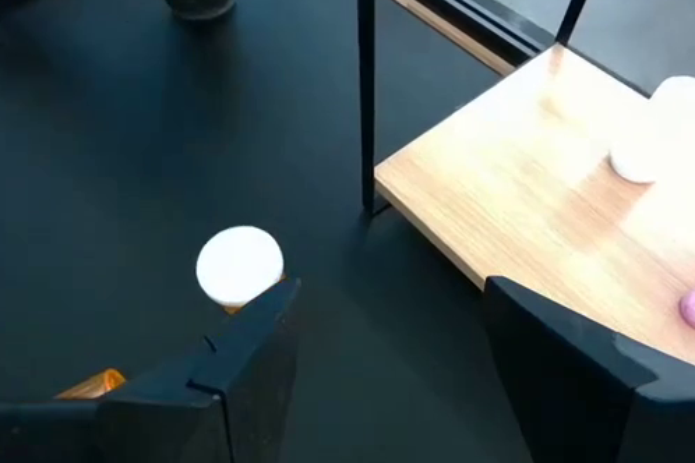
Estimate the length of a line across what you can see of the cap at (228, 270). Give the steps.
Actual size: about 4.5 cm
Edges: (202, 289), (274, 239)
Apparent size = sqrt((274 - 202)^2 + (289 - 239)^2) = 88 px
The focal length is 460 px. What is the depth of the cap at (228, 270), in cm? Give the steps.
Depth = focal length * actual size / apparent size = 460 * 4.5 / 88 = 23.5 cm
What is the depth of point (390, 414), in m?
0.26
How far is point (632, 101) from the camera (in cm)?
32.5
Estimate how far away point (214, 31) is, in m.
0.44
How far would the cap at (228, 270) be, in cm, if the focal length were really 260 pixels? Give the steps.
Depth = focal length * actual size / apparent size = 260 * 4.5 / 88 = 13.3 cm
